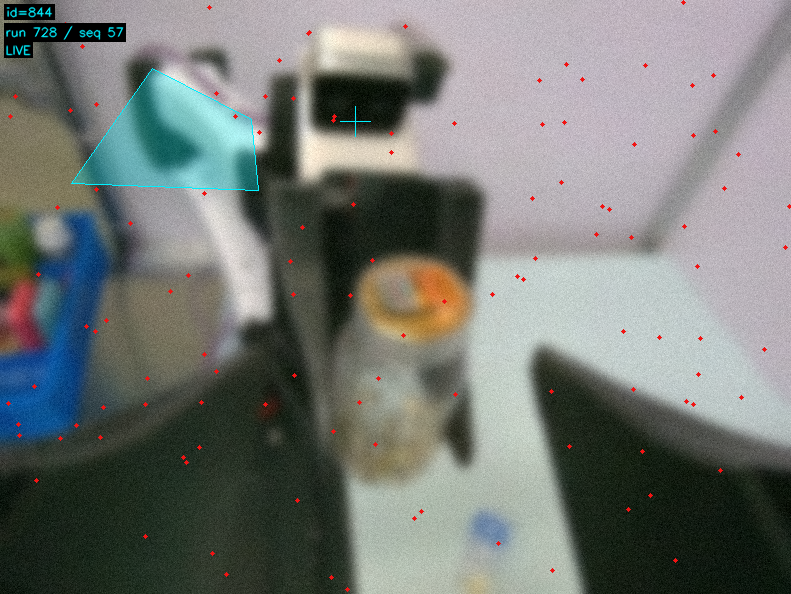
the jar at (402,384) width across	4.9 centimetres
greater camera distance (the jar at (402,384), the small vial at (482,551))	the small vial
